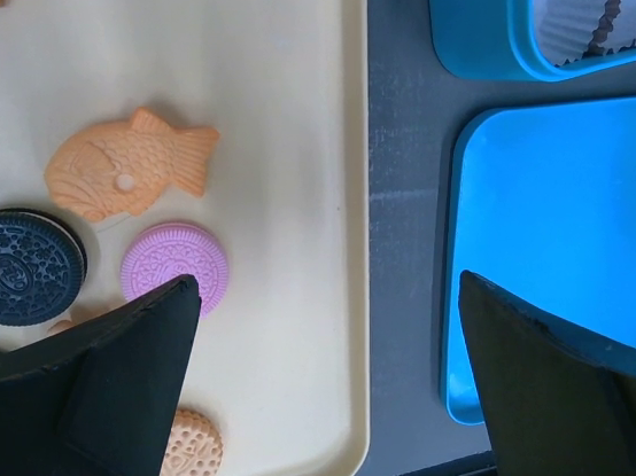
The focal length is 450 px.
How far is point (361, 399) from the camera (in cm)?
24.2
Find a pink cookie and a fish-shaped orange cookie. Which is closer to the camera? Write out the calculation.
Pink cookie: at (171, 249), depth ≈ 18.7 cm
Fish-shaped orange cookie: at (113, 169), depth ≈ 16.1 cm
Compare the depths: 16.1 < 18.7
Closer to the camera: fish-shaped orange cookie
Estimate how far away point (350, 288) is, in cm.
22.2
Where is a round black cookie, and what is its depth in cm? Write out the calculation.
Position in the image: (17, 263)
Edge pixels: (18, 209), (18, 325)
Span in pixels = 325 − 209 = 116 px
Real span ≈ 4.5 cm
Depth = focal length × real span ÷ span in pixels = 450 × 4.5 ÷ 116 = 17.5 cm
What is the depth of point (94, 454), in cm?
8.4
